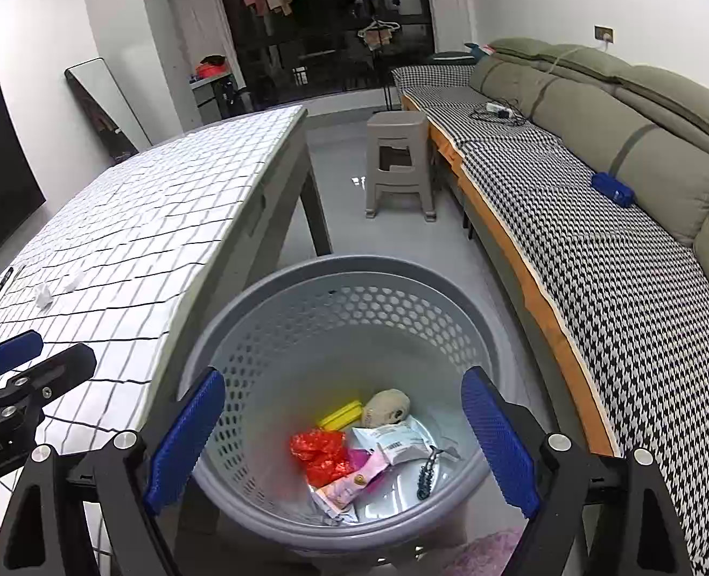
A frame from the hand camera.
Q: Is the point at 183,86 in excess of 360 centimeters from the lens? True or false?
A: False.
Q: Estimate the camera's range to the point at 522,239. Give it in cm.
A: Close to 77.8 centimeters.
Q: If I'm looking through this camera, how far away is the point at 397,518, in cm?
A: 15.0 centimeters.
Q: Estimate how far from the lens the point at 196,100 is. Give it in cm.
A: Around 236.5 centimeters.
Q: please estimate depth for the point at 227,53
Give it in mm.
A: Roughly 2802 millimeters from the viewpoint.
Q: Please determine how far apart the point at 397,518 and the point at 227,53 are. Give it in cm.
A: About 407.3 centimeters, straight-line.
